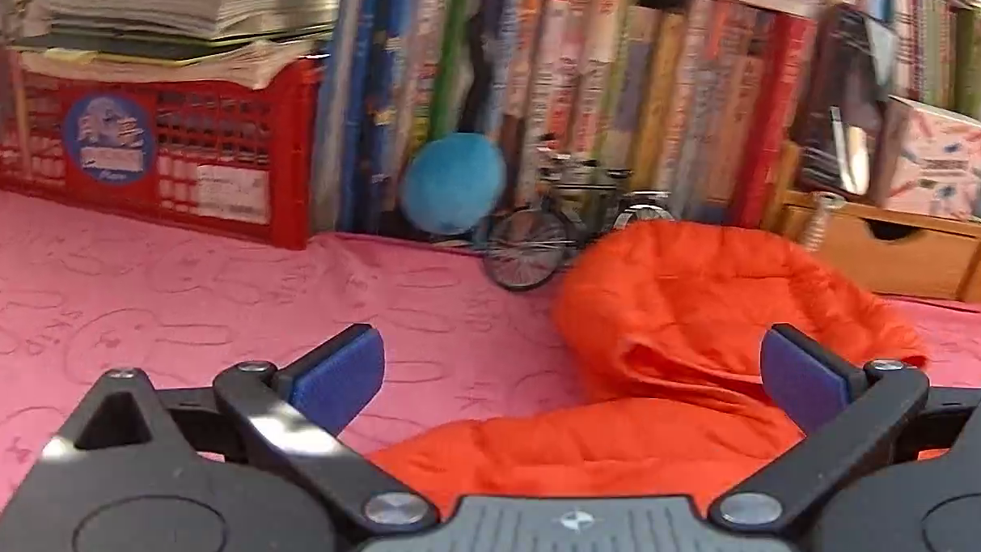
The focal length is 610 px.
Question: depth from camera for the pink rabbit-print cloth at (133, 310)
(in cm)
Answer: 29.5

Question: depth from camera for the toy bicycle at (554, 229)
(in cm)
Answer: 43.1

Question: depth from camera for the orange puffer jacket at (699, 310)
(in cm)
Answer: 37.2

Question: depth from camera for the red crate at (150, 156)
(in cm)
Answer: 38.0

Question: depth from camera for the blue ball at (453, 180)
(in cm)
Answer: 40.6

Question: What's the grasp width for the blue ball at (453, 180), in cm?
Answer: 7.2

